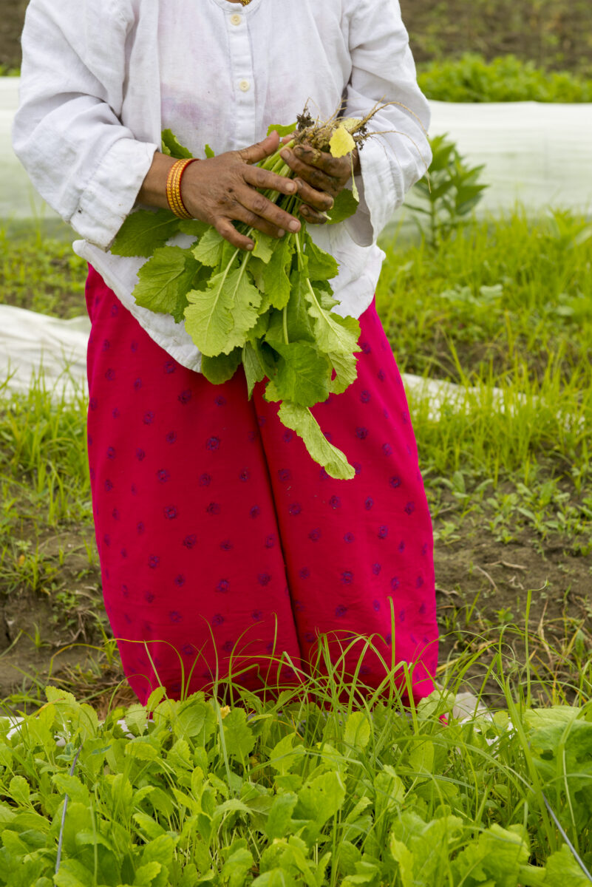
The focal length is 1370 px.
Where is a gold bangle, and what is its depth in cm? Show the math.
Location: (177, 188)
Edge pixels: (177, 216), (178, 160)
Apparent span = sqrt((178 - 177)**2 + (216 - 160)**2) = 56 px
Real span ~ 6.8 cm
Distance = focal length * real span / apparent span = 1370 * 6.8 / 56 = 166.4 cm
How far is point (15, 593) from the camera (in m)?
2.448
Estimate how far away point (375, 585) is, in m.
1.955
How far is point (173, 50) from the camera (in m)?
1.721
